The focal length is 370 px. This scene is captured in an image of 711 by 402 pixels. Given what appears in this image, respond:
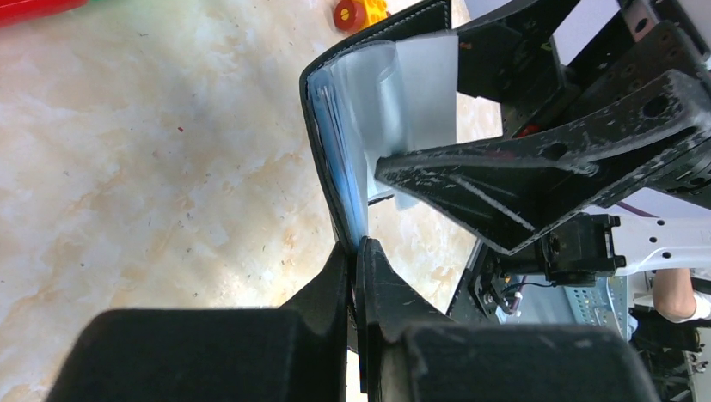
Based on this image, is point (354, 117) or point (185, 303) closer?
point (354, 117)

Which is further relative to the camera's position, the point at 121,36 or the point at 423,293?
the point at 423,293

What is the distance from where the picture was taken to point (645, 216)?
1.418 feet

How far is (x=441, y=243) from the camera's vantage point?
0.435 metres

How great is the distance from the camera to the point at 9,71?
0.164 metres

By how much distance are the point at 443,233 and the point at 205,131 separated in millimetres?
300

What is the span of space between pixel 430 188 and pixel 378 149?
32mm

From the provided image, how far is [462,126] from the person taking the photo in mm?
521

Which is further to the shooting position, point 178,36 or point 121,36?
point 178,36

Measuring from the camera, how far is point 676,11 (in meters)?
0.151

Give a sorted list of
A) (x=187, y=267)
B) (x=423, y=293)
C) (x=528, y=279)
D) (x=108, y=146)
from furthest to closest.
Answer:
(x=528, y=279)
(x=423, y=293)
(x=187, y=267)
(x=108, y=146)

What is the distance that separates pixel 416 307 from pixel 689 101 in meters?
0.108

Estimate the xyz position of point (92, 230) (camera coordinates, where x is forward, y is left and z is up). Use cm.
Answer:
(18.0, 12.7, -1.4)

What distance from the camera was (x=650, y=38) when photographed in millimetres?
144

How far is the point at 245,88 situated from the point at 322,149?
158mm

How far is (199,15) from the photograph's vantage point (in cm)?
23.6

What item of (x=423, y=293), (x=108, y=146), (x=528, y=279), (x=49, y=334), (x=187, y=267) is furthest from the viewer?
(x=528, y=279)

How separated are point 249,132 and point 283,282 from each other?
0.106 metres

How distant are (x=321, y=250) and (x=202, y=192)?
103mm

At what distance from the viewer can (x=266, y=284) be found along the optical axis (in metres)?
0.249

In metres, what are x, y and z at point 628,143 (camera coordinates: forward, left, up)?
(0.121, -0.091, 0.019)

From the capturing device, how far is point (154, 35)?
0.213 m

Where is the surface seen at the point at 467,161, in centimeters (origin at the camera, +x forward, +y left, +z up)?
(16.0, -4.8, 1.7)
